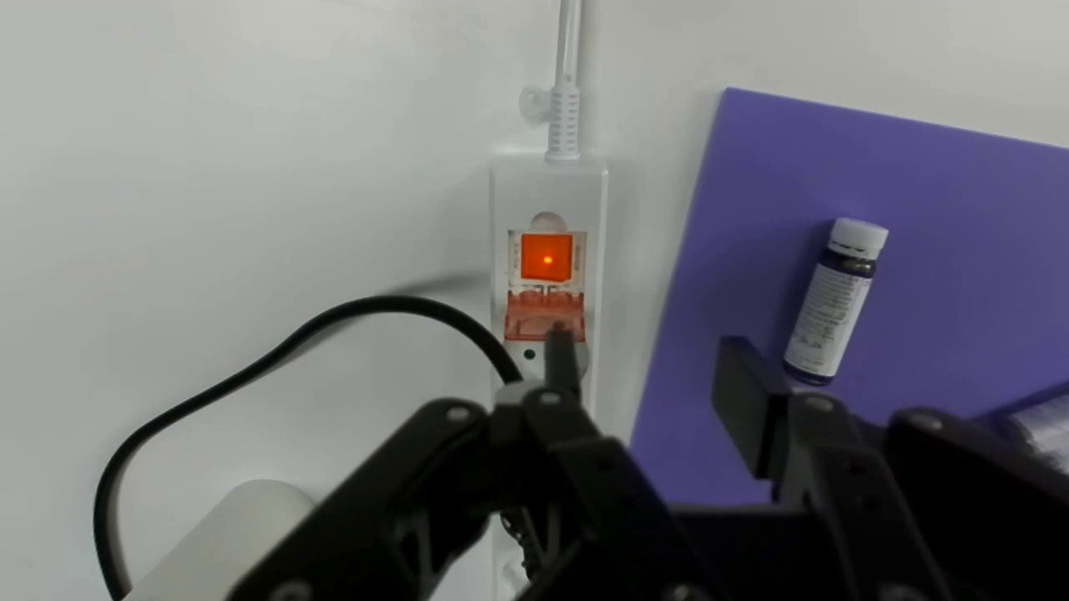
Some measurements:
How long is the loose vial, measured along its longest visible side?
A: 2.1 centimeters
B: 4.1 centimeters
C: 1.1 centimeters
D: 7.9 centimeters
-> D
